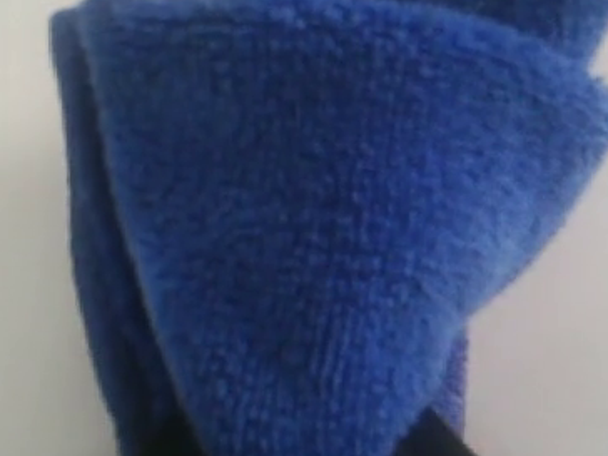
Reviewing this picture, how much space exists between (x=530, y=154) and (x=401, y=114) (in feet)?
0.053

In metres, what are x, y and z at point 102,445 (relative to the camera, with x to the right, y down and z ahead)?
(-0.036, 0.039, 0.148)

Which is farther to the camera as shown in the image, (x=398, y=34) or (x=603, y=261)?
(x=603, y=261)

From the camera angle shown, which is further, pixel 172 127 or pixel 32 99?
pixel 32 99

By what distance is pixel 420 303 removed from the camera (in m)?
0.085

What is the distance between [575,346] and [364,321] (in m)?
0.077

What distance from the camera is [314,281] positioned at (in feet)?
0.269

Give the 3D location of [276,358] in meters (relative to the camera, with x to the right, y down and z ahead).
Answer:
(-0.003, 0.013, 0.084)

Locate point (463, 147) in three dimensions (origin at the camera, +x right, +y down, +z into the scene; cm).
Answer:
(1.6, -0.8, 8.3)

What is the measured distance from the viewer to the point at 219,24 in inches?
3.04

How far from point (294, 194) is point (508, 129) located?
0.023 metres

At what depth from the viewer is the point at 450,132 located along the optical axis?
82mm

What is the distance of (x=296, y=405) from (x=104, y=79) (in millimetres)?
38

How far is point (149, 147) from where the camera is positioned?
0.271 ft

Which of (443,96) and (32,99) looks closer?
(443,96)

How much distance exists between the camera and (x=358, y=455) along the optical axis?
0.086 meters

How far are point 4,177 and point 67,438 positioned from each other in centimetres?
5.0

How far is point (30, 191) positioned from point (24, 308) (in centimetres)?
2.2

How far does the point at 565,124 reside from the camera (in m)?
0.087

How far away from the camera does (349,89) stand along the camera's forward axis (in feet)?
0.257

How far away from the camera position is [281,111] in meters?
0.079
